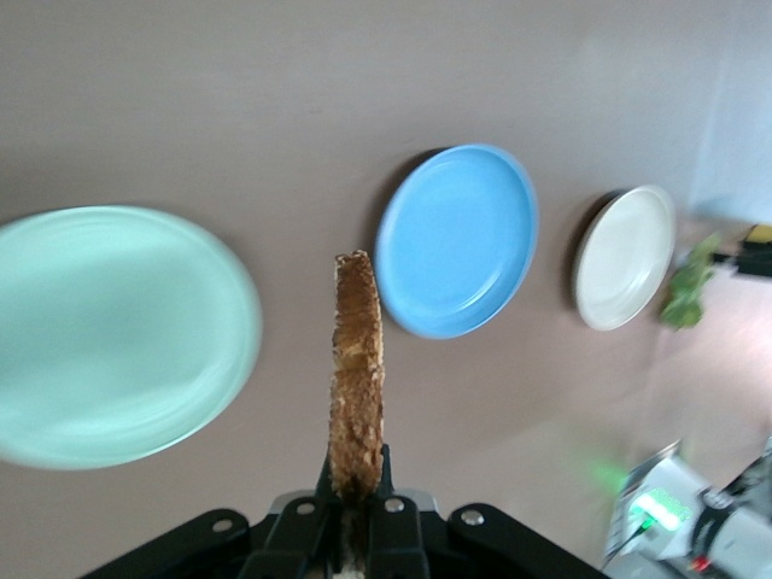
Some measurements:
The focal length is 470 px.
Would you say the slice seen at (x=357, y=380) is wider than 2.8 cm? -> no
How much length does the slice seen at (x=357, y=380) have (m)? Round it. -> 0.07 m
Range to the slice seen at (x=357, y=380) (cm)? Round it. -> 13 cm
